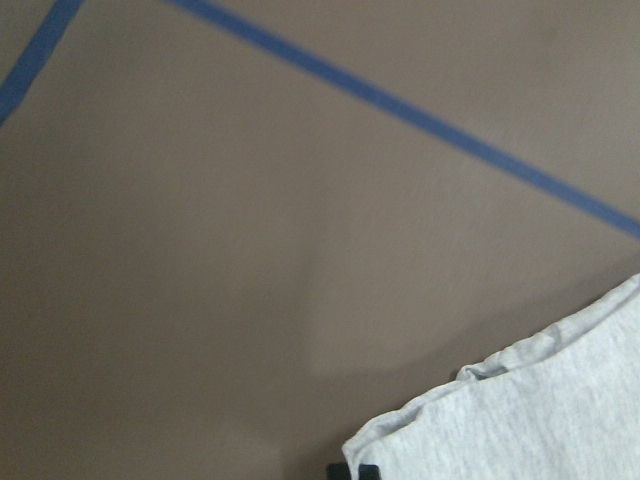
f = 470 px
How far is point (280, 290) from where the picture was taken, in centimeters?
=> The depth is 19.5 cm.
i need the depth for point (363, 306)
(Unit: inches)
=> Maybe 8.0 in.
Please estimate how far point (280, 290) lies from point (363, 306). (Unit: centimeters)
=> Approximately 3.7 cm.
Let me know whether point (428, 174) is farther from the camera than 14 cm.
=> Yes
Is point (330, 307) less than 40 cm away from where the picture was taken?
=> Yes
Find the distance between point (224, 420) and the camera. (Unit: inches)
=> Its depth is about 7.1 in.
